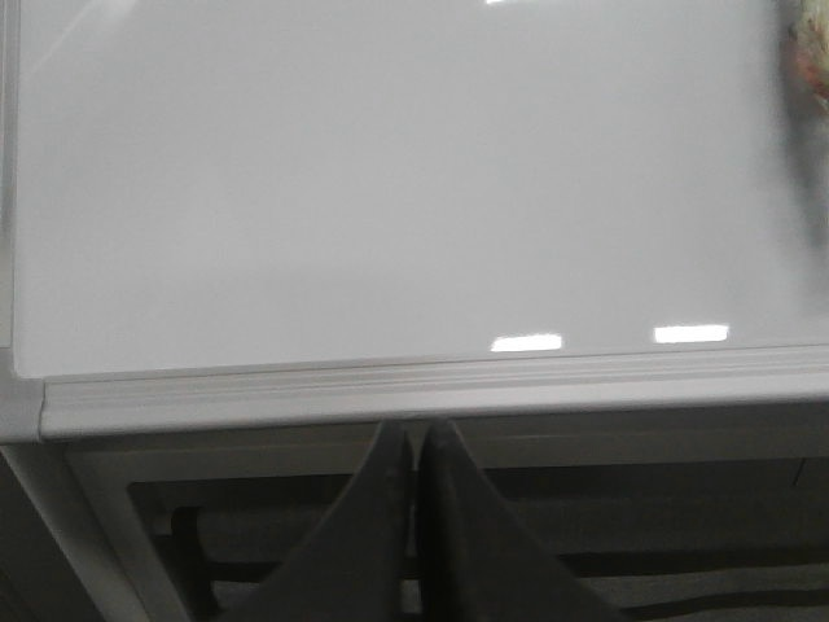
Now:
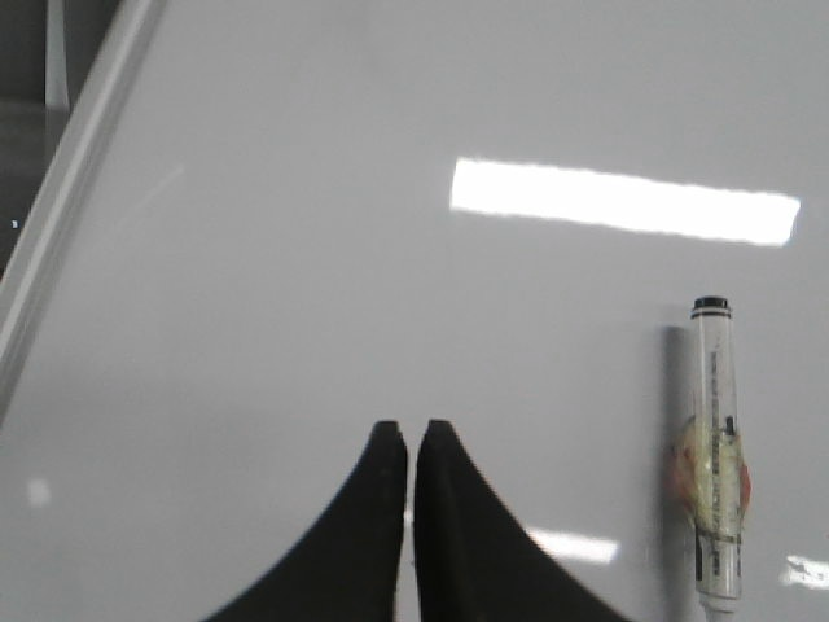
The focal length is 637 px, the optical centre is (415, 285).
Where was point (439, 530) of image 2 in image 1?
on the gripper
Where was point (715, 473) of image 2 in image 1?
out of view
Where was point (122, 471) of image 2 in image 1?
[141, 207]
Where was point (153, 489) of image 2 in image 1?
[179, 218]
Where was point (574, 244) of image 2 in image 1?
out of view
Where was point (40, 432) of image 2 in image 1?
[43, 187]
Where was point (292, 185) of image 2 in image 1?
out of view
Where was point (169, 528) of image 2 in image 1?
[208, 254]
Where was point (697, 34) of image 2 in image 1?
out of view
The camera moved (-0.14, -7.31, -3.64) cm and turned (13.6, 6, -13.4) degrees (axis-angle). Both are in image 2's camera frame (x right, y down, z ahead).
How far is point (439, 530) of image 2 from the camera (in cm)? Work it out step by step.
Match in image 1: it moves with the camera, so can't triangulate
Depth: about 8.2 cm
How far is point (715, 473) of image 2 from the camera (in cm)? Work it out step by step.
Match in image 1: out of view, so can't triangulate
Depth: about 25.7 cm
